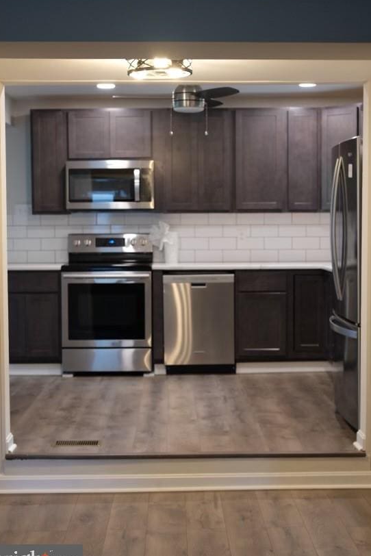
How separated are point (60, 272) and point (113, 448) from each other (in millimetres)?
2383

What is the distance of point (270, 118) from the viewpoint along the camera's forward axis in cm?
648

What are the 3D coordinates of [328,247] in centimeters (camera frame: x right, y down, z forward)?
(130, -28, 687)

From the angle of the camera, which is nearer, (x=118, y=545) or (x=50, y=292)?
(x=118, y=545)

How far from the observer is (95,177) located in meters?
6.42

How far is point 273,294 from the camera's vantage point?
20.7 ft

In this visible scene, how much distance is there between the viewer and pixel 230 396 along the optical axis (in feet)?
18.1

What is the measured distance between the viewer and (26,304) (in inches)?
247

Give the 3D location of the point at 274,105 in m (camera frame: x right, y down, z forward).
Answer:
(0.79, -1.53, 6.70)

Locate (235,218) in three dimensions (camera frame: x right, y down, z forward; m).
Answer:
(0.46, -0.54, 6.86)

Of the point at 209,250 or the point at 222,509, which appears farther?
the point at 209,250

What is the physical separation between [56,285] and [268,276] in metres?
1.76

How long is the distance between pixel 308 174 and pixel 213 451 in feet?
10.4

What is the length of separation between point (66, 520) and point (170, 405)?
1.69m

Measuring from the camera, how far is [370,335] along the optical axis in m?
4.09

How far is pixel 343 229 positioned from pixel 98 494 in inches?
80.9

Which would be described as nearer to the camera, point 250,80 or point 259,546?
point 259,546

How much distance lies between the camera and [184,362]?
6.24m

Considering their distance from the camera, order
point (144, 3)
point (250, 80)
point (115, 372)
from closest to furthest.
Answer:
1. point (144, 3)
2. point (250, 80)
3. point (115, 372)

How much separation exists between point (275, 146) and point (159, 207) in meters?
1.13

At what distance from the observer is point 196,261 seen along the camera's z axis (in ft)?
22.6

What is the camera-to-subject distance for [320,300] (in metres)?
6.31

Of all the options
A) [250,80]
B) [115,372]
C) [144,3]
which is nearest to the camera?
[144,3]
